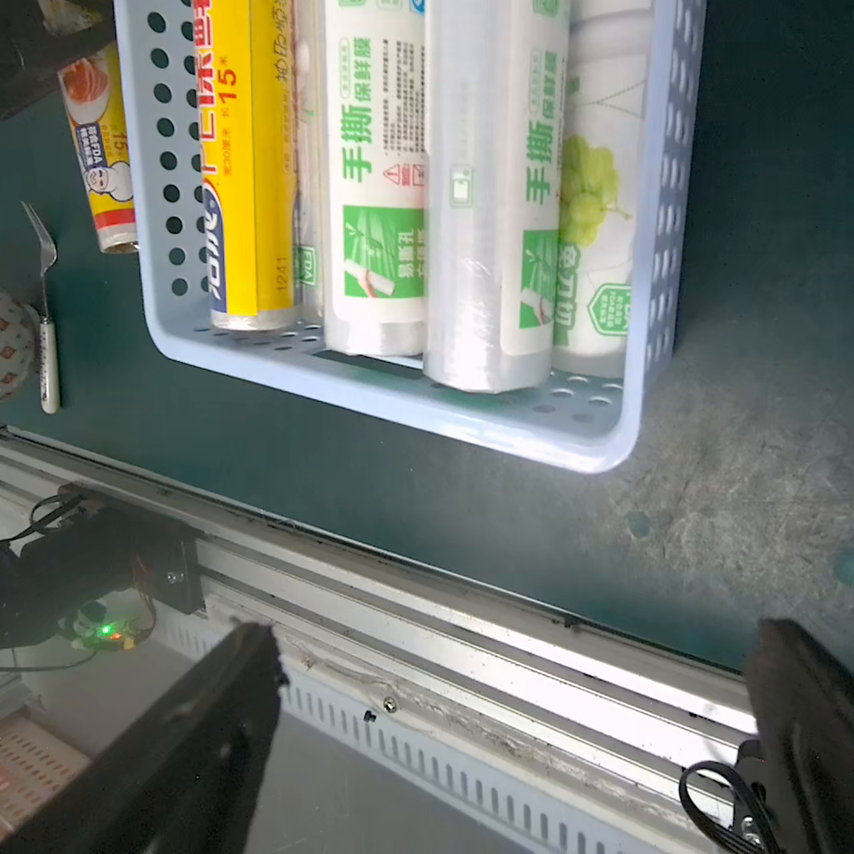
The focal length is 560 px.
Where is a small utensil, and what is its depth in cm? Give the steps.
Location: (45, 238)
Opposite edges: (38, 217), (56, 410)
Size in pixels = √((56 - 38)² + (410 - 217)²) = 194 px
True size ≈ 16.2 cm
Distance from the camera = focal length · true size / size in pixels = 560 · 16.2 / 194 = 46.8 cm
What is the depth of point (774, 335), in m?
0.223
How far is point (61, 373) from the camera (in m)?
0.510
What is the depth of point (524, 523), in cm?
29.5
